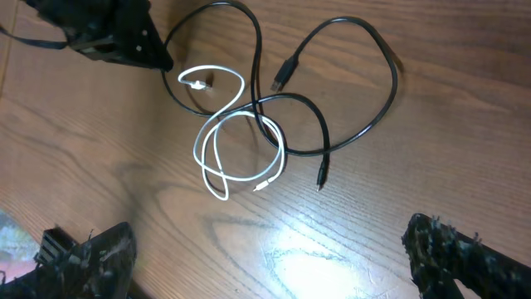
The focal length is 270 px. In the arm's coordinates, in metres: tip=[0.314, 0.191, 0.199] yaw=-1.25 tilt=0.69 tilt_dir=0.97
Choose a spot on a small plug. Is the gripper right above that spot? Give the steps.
Small plug: at (290, 65)
Where the gripper would land: (352, 200)
Error right in the picture: about -0.063 m
Error up in the picture: about 0.154 m
Picture right, in the arm's axes = (cos(yaw), sin(yaw)) = (cos(-1.25), sin(-1.25)) = (0.315, -0.949)
Picture up, in the arm's axes = (-sin(yaw), cos(yaw)) = (0.949, 0.315)
Move = error right * picture right + error up * picture up = -0.063 * (0.315, -0.949) + 0.154 * (0.949, 0.315) = (0.126, 0.108) m
Target = tip + move = (0.314, 0.191) + (0.126, 0.108) = (0.440, 0.299) m
Length of the move = sqrt(0.126^2 + 0.108^2) = 0.166 m
Lined up (within 0.02 m)? 0.166 >= 0.02, so no
